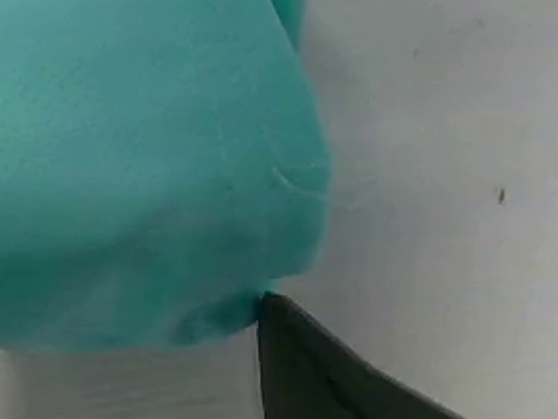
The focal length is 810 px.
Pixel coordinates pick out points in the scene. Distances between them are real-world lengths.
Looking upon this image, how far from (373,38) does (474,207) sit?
0.04 meters

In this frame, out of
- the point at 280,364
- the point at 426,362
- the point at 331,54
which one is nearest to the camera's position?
the point at 280,364

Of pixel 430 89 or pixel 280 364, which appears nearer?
pixel 280 364

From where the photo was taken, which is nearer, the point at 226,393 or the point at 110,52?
the point at 110,52

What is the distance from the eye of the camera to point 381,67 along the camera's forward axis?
152mm

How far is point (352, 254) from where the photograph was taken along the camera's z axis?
16.2 centimetres

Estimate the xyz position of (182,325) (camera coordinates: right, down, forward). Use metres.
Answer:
(-0.019, 0.023, 0.160)

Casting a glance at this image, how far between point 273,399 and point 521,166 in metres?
0.07

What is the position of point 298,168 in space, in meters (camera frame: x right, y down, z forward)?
(0.003, -0.008, 0.153)

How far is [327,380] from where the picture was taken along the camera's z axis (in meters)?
0.10

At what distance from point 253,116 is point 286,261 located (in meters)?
0.03

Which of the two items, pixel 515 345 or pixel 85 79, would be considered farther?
pixel 515 345

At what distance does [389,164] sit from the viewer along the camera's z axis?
0.16m

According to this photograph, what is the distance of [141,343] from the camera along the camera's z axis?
16.2 centimetres

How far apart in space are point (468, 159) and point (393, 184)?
0.047 ft

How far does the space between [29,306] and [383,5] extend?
87 mm

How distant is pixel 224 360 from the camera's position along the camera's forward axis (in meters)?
0.17

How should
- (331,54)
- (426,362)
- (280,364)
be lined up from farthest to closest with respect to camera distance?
(426,362) > (331,54) > (280,364)

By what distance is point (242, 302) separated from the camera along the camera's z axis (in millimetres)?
161

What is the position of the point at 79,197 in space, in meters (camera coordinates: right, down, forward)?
(-0.037, -0.002, 0.147)

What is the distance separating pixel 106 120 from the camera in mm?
144

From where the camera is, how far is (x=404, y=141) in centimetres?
15.7

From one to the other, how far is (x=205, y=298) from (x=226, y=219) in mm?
17
